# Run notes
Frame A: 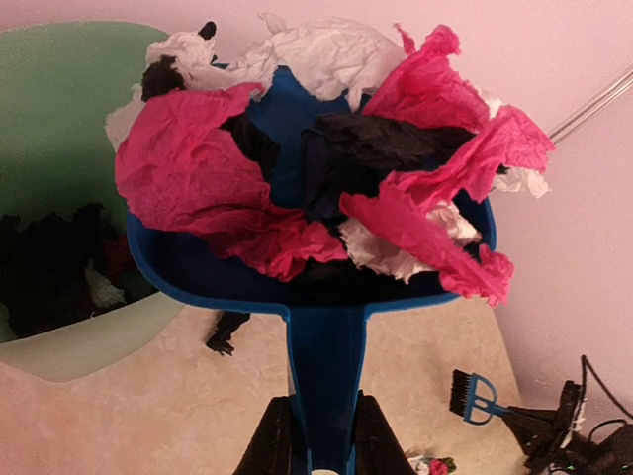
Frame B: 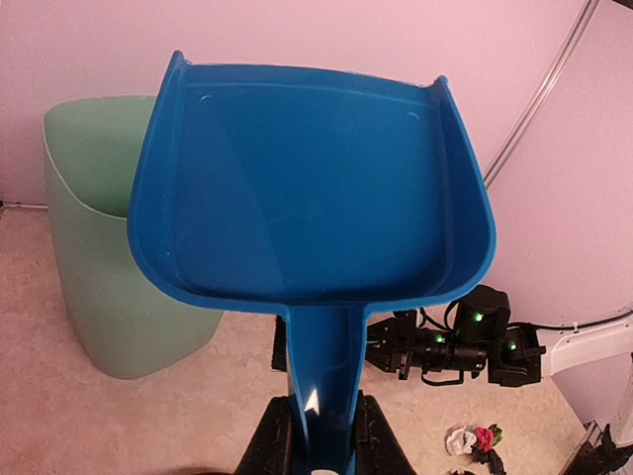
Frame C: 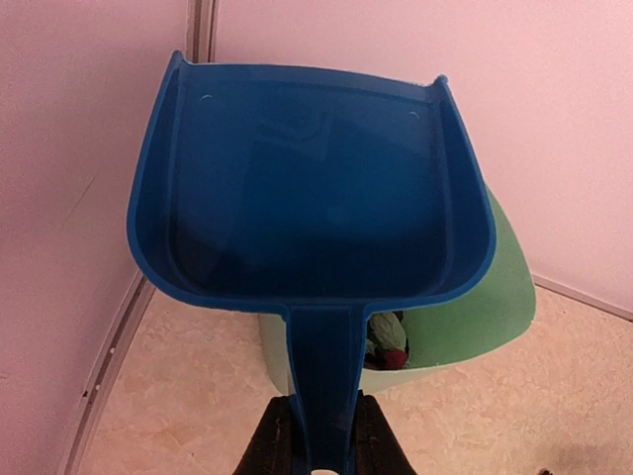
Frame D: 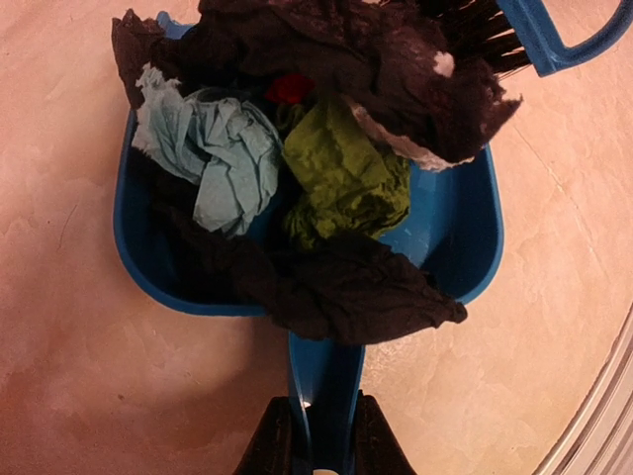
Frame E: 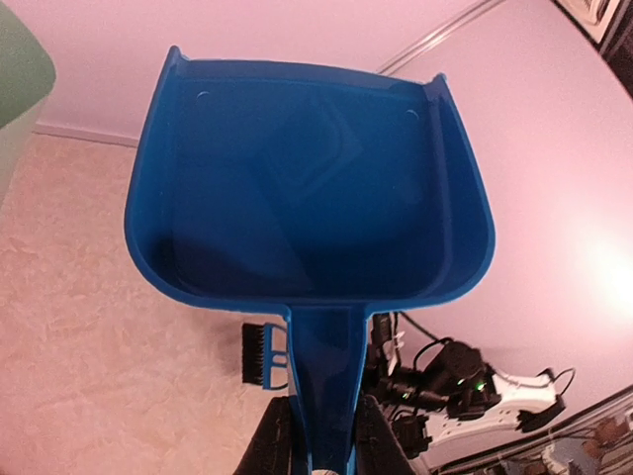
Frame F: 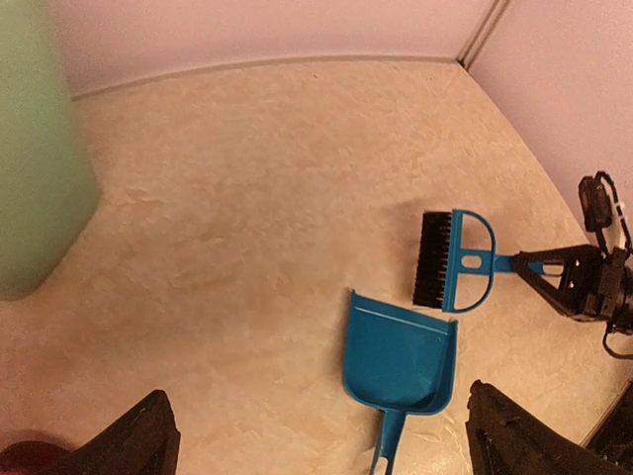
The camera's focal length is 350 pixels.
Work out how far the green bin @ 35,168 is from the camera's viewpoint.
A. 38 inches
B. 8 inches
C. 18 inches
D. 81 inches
B. 8 inches

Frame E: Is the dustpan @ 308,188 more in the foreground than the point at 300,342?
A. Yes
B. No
B. No

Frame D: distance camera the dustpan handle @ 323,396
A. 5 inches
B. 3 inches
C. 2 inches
B. 3 inches

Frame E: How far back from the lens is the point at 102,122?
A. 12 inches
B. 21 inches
B. 21 inches

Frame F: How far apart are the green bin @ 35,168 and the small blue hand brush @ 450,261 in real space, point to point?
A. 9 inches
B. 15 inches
B. 15 inches

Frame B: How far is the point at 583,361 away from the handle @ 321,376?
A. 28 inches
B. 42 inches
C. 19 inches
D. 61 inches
C. 19 inches

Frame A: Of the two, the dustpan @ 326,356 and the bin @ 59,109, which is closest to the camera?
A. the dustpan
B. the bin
A. the dustpan

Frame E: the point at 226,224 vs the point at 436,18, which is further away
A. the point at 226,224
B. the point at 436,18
B. the point at 436,18

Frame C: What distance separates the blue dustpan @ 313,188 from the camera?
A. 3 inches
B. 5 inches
B. 5 inches

